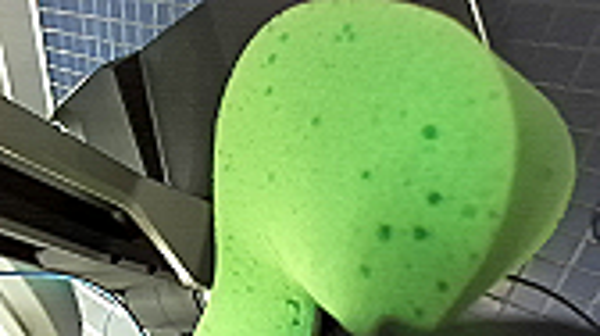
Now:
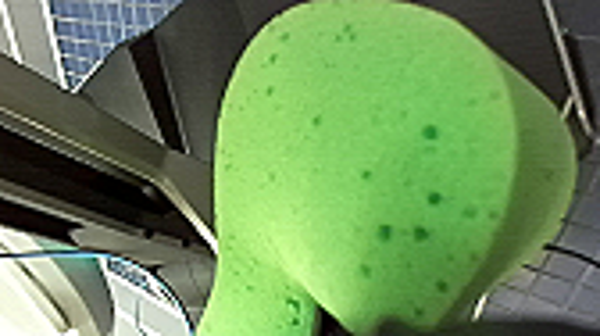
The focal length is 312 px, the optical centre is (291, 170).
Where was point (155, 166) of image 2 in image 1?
[123, 191]
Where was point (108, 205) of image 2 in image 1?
[74, 230]
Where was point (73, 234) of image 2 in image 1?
[40, 256]
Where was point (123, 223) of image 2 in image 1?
[88, 248]
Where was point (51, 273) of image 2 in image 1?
[19, 291]
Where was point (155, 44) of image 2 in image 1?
[140, 68]
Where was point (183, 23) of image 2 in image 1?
[168, 49]
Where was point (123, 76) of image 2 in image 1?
[105, 96]
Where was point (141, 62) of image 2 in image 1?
[124, 83]
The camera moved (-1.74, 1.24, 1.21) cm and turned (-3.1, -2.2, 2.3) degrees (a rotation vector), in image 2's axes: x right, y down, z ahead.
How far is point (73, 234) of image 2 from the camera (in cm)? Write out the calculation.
Same point in image 1: (40, 256)
Lens distortion: small
Without the rotation = (40, 256) rotated by (3.1, 2.2, -2.3) degrees = (66, 245)
Disparity in y = 245 - 234 = 11 px
Pixels from centre = 245 - 170 = 75 px
Depth = (focal length × move down - pixels from centre × move ahead) / disparity = (312 × 1.24 - 75 × 1.21) / 11 = (386.88 - 90.75) / 11 = 296.13 / 11 = 26.9 cm
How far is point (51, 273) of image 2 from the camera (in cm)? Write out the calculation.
Same point in image 1: (19, 291)
Lens distortion: small
Without the rotation = (19, 291) rotated by (3.1, 2.2, -2.3) degrees = (49, 279)
Disparity in y = 279 - 273 = 6 px, too small to triangulate
Depth by eye ≈ 54.5 cm
